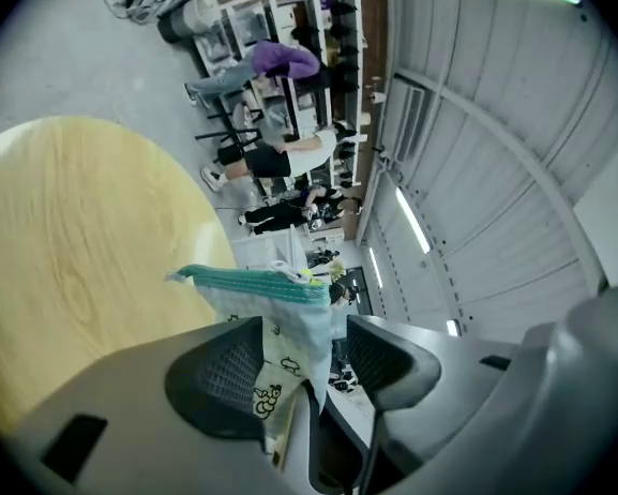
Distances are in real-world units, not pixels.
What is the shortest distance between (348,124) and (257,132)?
1.653m

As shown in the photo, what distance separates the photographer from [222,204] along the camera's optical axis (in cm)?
169.7

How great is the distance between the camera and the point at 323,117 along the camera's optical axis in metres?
1.973

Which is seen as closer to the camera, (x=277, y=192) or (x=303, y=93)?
(x=303, y=93)

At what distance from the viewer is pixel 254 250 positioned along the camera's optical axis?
4.697ft

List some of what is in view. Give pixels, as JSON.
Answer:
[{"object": "teal zipper band", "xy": [250, 283]}, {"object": "zipper pouch", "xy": [287, 317]}]

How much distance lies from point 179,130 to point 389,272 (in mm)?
4986

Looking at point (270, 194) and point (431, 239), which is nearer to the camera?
point (431, 239)

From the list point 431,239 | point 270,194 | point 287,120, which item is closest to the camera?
point 287,120

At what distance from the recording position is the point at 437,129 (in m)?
1.584

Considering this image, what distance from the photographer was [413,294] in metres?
3.270

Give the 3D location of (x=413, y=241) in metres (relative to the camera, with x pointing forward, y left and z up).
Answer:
(3.012, -2.177, 0.105)

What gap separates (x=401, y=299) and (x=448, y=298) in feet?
6.552

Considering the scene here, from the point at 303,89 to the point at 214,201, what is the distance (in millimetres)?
1730

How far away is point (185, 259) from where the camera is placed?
0.948 ft

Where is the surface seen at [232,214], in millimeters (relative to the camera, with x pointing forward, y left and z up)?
(1932, 978, 415)

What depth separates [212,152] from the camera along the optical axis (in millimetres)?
1488

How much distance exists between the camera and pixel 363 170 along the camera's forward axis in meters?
3.447
